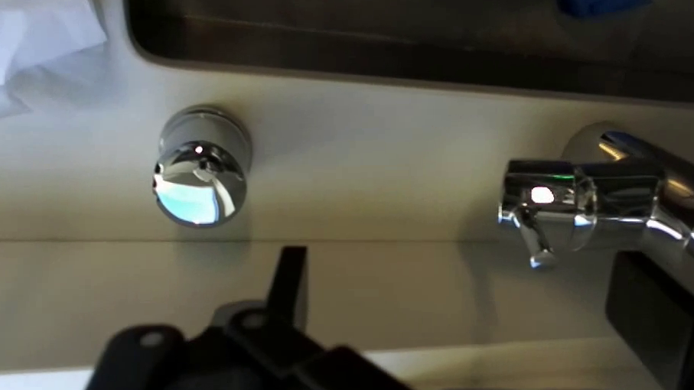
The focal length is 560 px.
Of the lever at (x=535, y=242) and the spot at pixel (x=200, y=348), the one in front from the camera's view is the spot at pixel (x=200, y=348).
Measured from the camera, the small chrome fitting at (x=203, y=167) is 24.5 cm away.
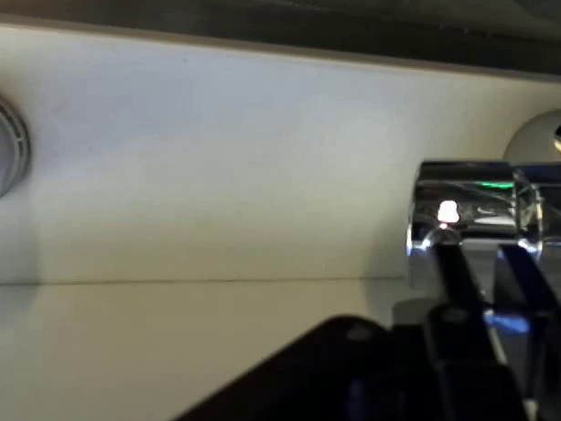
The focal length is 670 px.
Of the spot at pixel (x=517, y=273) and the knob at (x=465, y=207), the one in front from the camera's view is the spot at pixel (x=517, y=273).
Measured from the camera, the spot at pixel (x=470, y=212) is 21.8 cm away.
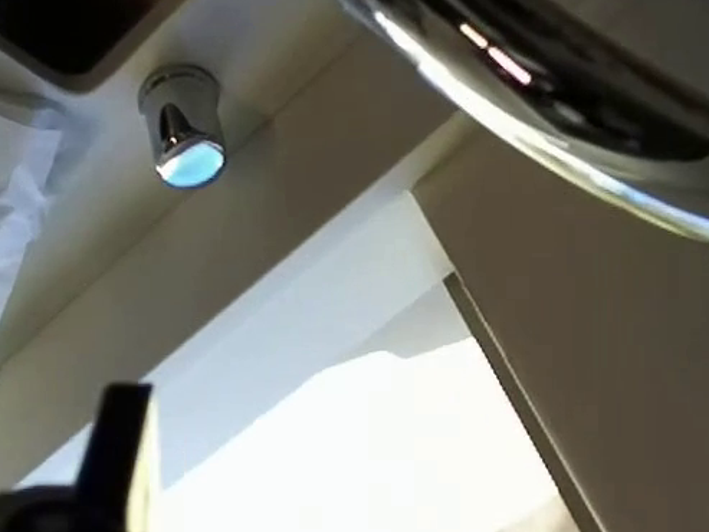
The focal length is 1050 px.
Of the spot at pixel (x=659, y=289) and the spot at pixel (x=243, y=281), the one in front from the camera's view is the spot at pixel (x=659, y=289).
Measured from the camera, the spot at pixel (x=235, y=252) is 61.4 cm away.
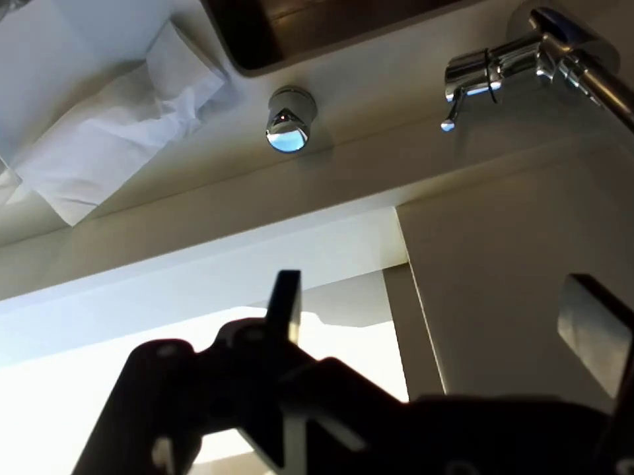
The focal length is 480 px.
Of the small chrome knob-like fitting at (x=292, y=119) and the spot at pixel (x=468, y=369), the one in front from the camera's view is the spot at pixel (x=468, y=369).
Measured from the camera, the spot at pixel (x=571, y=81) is 36.7 cm away.
